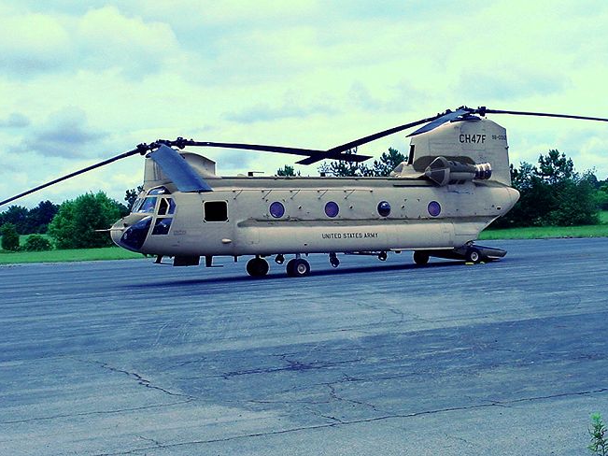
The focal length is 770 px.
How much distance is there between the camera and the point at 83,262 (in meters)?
51.8

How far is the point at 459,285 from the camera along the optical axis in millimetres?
19469

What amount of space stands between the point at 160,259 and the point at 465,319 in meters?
13.9

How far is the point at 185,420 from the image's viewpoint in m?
7.37

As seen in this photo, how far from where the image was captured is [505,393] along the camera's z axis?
820 cm

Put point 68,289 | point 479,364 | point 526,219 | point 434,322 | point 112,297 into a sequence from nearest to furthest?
point 479,364, point 434,322, point 112,297, point 68,289, point 526,219

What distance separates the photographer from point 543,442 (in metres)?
6.41

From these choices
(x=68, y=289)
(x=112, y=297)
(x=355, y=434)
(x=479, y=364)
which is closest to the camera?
(x=355, y=434)

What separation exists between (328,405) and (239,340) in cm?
438

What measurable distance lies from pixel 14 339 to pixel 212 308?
178 inches

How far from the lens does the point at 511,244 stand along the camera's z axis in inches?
1830

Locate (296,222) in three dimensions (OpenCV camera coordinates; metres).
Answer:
(-0.25, -0.17, 25.39)

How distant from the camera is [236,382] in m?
9.05

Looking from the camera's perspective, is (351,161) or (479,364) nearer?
(479,364)

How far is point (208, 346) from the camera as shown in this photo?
458 inches

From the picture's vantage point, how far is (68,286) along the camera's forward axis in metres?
26.0

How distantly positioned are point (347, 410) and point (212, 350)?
400 centimetres

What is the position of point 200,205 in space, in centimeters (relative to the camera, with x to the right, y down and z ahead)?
(-329, -73, 2424)

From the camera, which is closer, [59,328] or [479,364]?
[479,364]

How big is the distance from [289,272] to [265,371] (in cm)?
1551

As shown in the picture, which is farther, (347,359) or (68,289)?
(68,289)

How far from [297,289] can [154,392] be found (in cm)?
1189

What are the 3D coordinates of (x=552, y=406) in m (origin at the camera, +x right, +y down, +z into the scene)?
(2.47, 1.77, 7.63)
